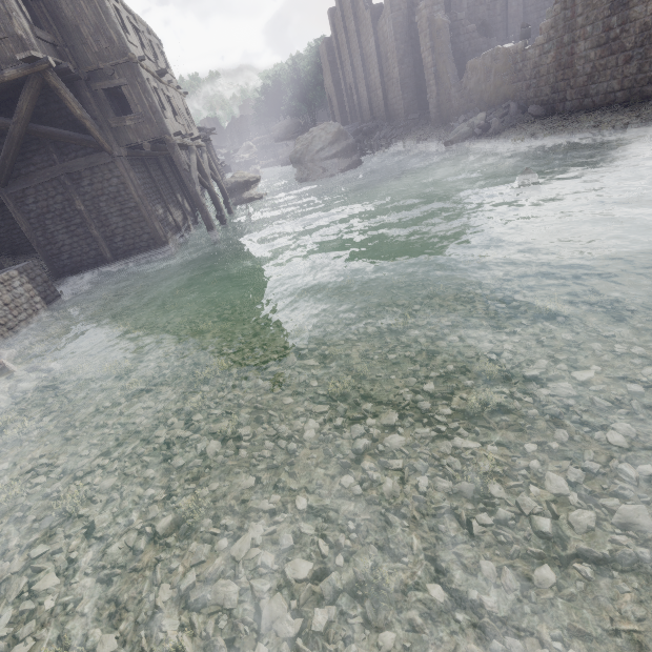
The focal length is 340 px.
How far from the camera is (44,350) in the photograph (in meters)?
8.83

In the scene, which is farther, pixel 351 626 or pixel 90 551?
pixel 90 551

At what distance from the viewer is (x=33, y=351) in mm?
8849

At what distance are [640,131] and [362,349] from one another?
502 inches

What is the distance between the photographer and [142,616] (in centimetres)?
303

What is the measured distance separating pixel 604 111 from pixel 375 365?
16.0 m

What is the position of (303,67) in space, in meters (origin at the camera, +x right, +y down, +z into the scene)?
(-3.92, -44.38, 57.64)

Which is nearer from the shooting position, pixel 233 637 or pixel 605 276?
pixel 233 637

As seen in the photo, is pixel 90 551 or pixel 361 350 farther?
pixel 361 350

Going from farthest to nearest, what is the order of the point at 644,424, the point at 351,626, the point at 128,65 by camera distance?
the point at 128,65 → the point at 644,424 → the point at 351,626

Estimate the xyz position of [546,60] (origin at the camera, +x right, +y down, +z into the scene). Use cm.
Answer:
(1021, -1232, 1560)

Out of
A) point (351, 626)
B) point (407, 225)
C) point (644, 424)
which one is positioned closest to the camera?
point (351, 626)

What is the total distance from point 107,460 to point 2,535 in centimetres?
127

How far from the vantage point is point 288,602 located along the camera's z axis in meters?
2.89

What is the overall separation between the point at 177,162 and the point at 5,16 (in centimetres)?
602

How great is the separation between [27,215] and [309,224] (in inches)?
478

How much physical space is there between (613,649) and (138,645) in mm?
3601

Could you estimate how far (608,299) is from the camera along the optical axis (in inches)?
209

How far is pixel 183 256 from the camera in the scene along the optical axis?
50.1ft

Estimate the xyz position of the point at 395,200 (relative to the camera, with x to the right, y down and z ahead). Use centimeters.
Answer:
(306, -552, 1476)

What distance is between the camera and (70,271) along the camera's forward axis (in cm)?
1541

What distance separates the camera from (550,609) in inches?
97.5

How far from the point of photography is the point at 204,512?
3.82m
